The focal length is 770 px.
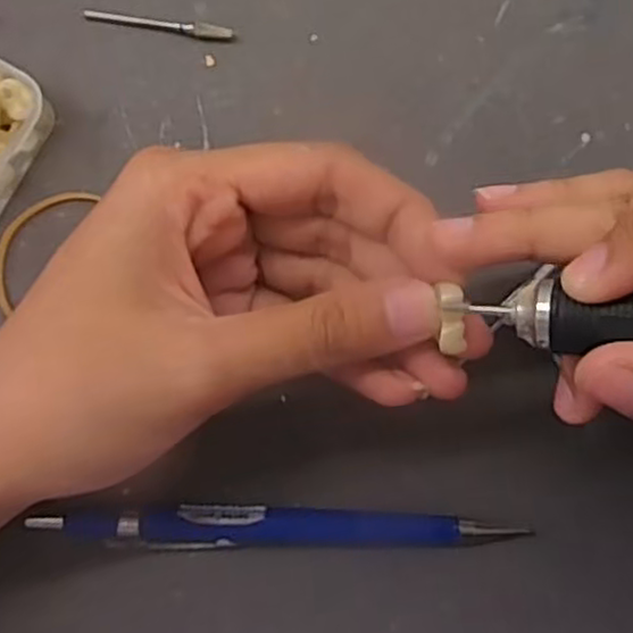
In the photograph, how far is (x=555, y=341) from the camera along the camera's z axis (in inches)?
6.32

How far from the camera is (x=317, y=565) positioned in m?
0.231

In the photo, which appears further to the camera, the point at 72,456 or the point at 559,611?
the point at 559,611

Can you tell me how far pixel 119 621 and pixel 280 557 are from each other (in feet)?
0.160

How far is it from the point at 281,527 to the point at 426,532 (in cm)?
4.1

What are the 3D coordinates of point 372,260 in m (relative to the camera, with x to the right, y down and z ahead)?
(0.014, -0.014, 0.193)

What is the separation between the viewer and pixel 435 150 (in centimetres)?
23.3

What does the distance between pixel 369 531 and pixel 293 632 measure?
0.038m

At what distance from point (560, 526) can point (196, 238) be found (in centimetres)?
13.5

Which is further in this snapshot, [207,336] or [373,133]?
[373,133]

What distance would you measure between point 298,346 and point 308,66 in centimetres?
10.4

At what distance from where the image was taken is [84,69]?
23.8cm

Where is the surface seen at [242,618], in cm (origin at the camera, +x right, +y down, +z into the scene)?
(-2.1, 8.5, 23.0)

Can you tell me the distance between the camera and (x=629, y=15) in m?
0.231

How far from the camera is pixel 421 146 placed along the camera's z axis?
23.3 cm

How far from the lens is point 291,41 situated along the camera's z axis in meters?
0.236

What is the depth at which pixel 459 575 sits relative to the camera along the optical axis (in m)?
0.229

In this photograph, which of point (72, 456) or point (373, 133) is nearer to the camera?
point (72, 456)

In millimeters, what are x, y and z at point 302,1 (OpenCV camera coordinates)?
(-4, -101, 236)

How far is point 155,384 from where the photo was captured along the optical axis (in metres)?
0.171

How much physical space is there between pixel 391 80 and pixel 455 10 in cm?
3.1
